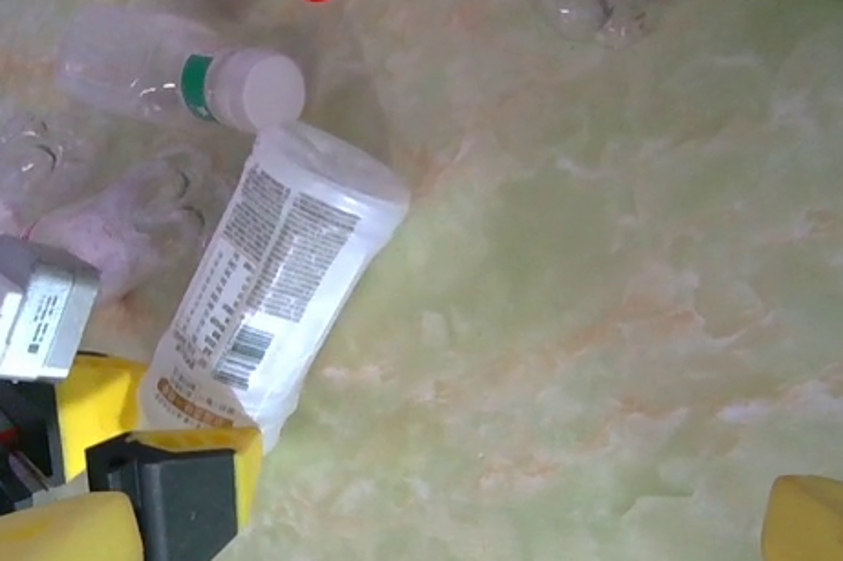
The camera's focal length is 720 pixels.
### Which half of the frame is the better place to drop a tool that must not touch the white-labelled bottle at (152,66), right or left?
Right.

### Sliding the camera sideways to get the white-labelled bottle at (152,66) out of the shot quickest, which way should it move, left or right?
Right.

